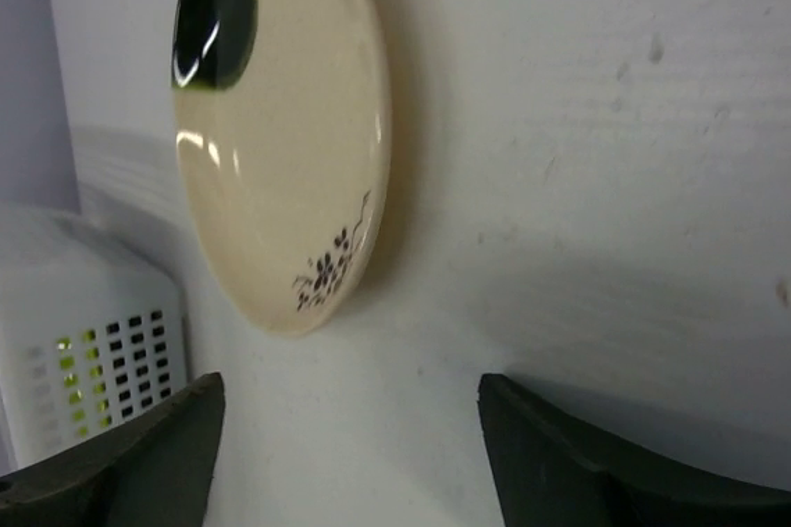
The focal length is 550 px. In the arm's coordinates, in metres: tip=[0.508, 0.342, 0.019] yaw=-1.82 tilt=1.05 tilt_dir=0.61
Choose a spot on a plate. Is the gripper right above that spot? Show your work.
Plate: pixel (280, 86)
Going straight down, the gripper lands at: (434, 363)
Gap right in the image ≈ -0.078 m
Gap up in the image ≈ 0.088 m
Image right, in the arm's axes = (cos(yaw), sin(yaw)) = (cos(-1.82), sin(-1.82)) = (-0.247, -0.969)
Image up, in the arm's axes = (-sin(yaw), cos(yaw)) = (0.969, -0.247)
Move = gap right × image right + gap up × image up = -0.078 × (-0.247, -0.969) + 0.088 × (0.969, -0.247) = (0.105, 0.054) m
Target = tip + move = (0.508, 0.342) + (0.105, 0.054) = (0.613, 0.396) m
Distance to move = √(0.105² + 0.054²) = 0.118 m
Lined up (within 0.02 m)? 0.118 ≥ 0.02, so no
